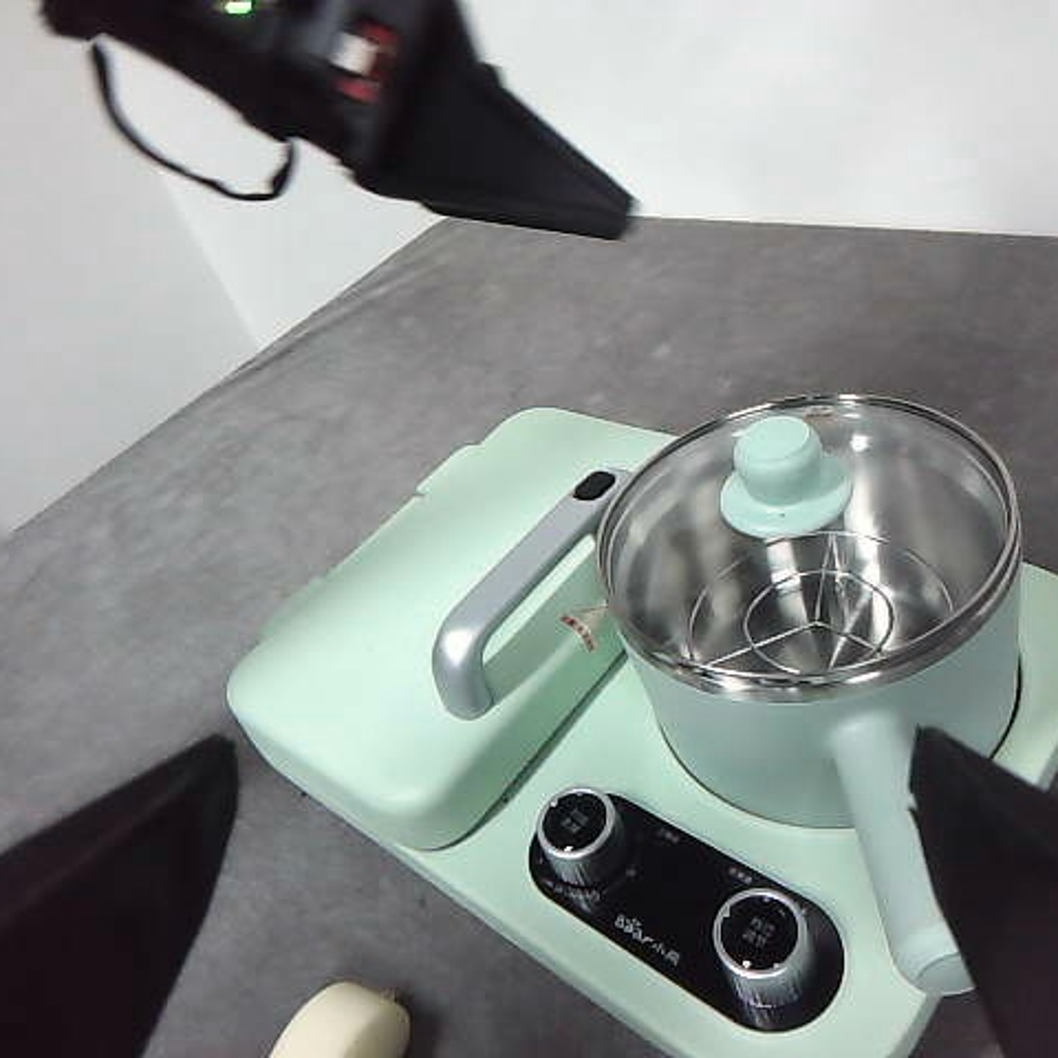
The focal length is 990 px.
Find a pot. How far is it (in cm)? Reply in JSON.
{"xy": [812, 556], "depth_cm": 40.1}
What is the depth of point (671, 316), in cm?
80.8
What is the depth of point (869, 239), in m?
0.807
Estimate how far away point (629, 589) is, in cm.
40.1
